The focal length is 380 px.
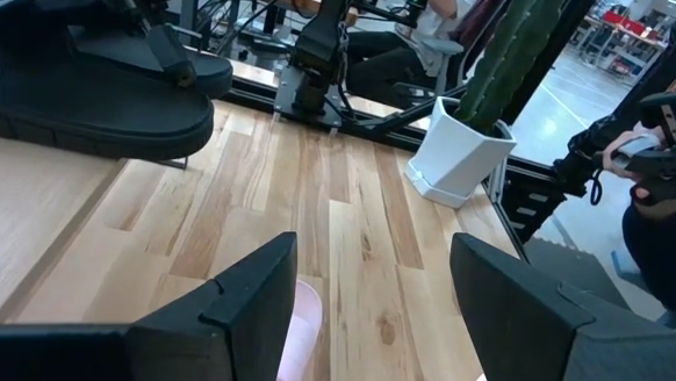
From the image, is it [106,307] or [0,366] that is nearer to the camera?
[0,366]

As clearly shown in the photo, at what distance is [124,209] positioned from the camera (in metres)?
0.433

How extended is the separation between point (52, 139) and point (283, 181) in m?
0.323

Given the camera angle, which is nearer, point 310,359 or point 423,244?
point 310,359

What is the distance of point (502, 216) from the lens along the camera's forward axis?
0.680m

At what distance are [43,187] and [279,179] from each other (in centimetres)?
33.7

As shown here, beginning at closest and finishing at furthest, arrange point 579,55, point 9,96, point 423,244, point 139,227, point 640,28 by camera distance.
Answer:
point 9,96 → point 139,227 → point 423,244 → point 640,28 → point 579,55

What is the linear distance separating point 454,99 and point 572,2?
0.764 feet

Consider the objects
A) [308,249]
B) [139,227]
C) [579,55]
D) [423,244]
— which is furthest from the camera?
[579,55]

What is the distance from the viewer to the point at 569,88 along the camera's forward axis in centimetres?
493.4

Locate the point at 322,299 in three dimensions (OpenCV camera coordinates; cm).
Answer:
(-1.7, 12.2, 42.3)

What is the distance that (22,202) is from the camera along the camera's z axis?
22.9 centimetres

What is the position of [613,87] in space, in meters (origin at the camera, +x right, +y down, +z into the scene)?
(3.645, -1.358, 4.816)

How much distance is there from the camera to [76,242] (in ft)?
1.261

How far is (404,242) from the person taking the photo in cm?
54.4

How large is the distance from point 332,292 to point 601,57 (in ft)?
20.255

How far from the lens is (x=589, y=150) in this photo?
0.790m

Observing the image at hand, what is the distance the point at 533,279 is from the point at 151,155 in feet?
0.921

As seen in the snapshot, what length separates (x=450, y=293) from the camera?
0.493 metres

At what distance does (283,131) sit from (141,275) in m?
0.364

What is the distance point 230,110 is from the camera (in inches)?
26.43

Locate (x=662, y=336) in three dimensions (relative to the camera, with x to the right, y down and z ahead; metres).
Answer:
(0.040, 0.018, 0.045)

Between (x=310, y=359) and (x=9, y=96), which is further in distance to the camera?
(x=310, y=359)
